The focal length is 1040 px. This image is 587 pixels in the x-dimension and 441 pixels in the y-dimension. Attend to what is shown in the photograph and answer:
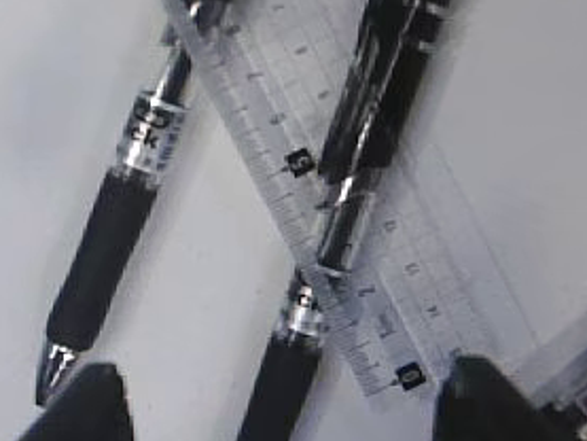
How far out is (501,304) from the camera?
22.6cm

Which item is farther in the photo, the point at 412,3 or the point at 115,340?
the point at 115,340

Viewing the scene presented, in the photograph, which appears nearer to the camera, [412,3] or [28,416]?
[412,3]

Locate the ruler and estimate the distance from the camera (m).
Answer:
(280,90), 0.212 m

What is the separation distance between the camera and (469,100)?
219 mm

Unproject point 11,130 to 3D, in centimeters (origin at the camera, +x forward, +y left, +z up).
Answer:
(22.7, 6.2, 2.0)

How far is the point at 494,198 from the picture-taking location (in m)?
0.222

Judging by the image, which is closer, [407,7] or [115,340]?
[407,7]

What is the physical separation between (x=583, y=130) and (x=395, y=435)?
78mm

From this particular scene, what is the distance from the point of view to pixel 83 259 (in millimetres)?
222

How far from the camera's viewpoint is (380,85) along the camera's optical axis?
21.2 centimetres

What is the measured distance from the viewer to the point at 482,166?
22.1 cm

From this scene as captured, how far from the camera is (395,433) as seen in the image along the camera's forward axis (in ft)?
0.766

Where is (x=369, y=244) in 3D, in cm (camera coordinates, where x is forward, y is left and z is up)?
(21.8, -1.6, -0.5)

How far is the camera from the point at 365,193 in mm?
216

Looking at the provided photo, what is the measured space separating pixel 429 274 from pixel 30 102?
3.68 inches

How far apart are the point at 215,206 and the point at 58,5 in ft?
0.180

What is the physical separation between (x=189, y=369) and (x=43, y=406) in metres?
0.033
